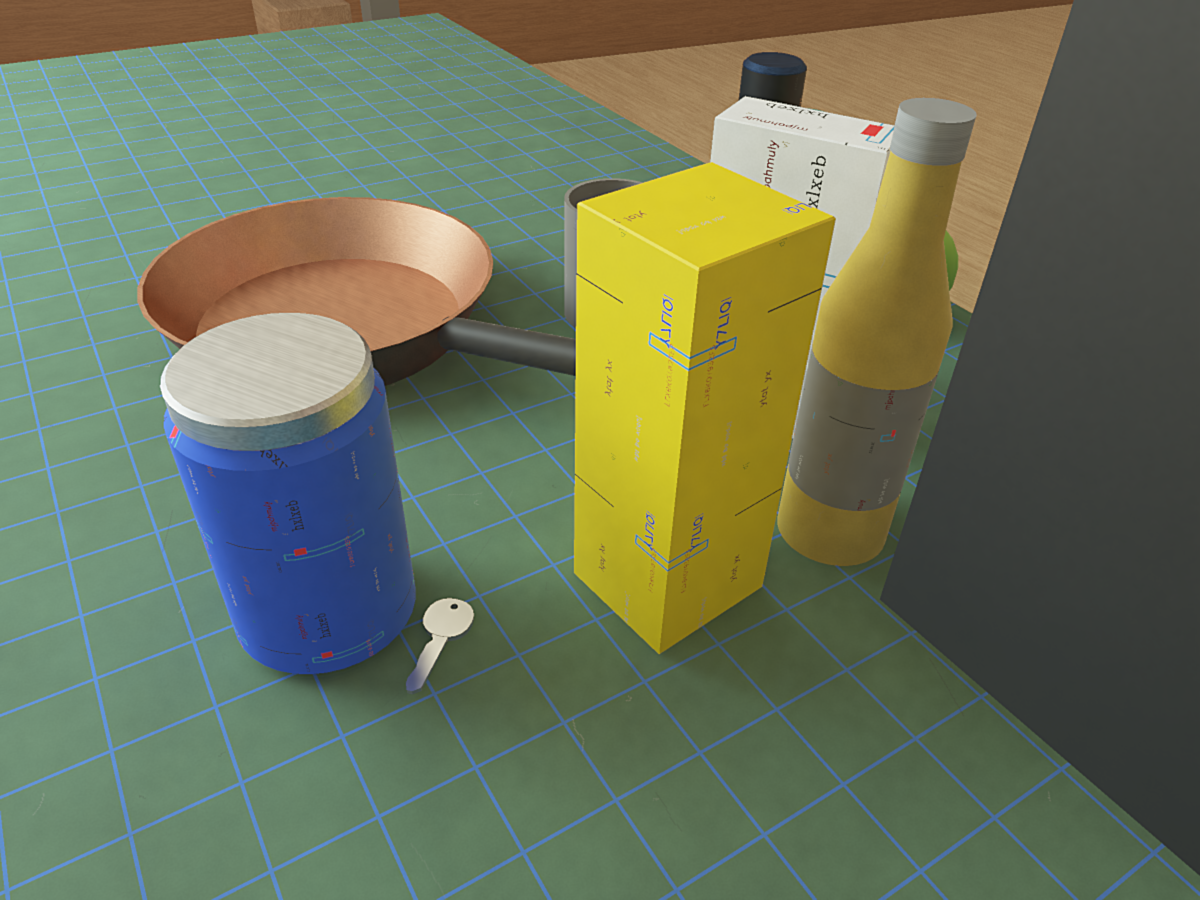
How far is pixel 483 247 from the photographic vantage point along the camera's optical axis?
66.8 centimetres

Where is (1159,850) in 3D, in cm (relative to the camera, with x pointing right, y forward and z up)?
(22.6, 36.5, -16.2)

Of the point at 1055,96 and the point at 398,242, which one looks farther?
the point at 398,242

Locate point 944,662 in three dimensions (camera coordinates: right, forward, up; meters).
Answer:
(0.166, 0.436, -0.102)

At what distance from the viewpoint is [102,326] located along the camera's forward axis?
65.3cm

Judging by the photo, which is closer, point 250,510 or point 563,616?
point 250,510

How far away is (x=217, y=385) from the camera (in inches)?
13.62

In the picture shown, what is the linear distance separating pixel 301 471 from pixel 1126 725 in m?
0.279

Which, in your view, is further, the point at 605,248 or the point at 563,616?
the point at 563,616

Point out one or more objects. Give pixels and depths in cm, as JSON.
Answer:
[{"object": "bottle", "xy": [877, 349], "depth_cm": 40.1}, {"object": "jar", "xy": [293, 487], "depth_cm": 34.7}]

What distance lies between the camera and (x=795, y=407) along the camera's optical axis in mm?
397

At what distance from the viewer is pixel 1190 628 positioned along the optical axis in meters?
0.205

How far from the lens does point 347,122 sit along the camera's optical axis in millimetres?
989

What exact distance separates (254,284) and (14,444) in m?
0.214

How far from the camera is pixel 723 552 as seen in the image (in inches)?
16.67

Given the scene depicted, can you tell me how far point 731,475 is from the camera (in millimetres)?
391

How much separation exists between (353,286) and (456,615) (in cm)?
34.8

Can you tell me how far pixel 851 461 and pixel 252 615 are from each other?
286 millimetres
